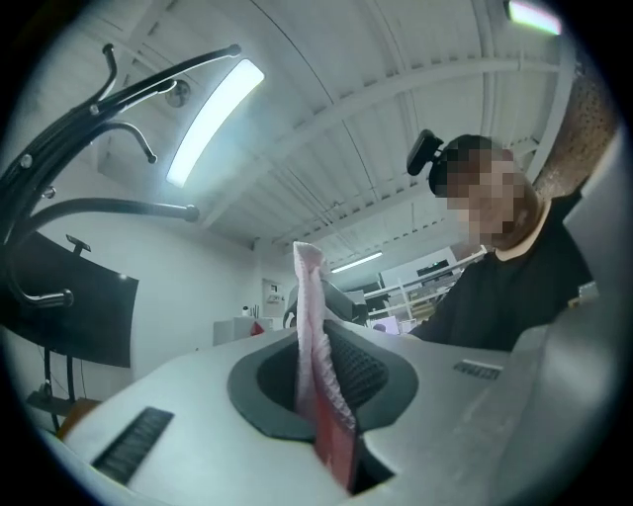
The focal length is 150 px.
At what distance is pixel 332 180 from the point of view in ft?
5.76

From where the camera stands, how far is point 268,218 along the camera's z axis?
7.177 feet

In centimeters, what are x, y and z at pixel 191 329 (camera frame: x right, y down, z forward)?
(-137.5, 87.0, 122.2)

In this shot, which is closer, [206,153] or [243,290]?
[206,153]

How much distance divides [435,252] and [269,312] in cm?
438.8

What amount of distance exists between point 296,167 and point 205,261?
1.65 metres

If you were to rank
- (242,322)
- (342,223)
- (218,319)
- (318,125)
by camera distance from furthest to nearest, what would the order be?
(342,223) → (218,319) → (242,322) → (318,125)

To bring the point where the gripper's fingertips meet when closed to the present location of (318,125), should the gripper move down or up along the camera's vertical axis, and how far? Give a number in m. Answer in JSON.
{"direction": "up", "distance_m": 1.107}

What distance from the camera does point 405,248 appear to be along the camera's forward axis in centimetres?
355.4

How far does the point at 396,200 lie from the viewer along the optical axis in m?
2.08

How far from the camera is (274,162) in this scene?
1283mm

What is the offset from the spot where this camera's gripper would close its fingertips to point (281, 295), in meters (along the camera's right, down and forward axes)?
(-0.638, 0.747, 2.374)

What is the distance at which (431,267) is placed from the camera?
3.51 metres

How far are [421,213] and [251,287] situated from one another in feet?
11.21

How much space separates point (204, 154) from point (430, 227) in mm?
4331

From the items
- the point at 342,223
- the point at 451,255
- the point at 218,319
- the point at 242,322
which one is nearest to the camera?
the point at 242,322

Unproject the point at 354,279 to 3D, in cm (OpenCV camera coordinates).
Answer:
(115.6, 92.6, 457.9)

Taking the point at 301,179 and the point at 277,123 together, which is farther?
the point at 301,179

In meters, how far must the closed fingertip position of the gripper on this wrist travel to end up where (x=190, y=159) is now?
1.43

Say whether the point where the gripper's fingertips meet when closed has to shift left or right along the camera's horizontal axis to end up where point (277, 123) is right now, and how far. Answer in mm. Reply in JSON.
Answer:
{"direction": "left", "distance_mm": 373}

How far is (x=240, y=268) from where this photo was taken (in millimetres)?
2153

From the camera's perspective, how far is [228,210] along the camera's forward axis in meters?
1.87

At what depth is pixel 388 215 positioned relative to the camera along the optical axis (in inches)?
100.43

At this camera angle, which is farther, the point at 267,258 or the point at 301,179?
the point at 267,258

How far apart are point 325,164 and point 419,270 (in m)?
3.81

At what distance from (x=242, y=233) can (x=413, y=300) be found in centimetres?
349.1

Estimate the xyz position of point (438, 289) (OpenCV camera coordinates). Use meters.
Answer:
(2.616, 0.853, 2.670)
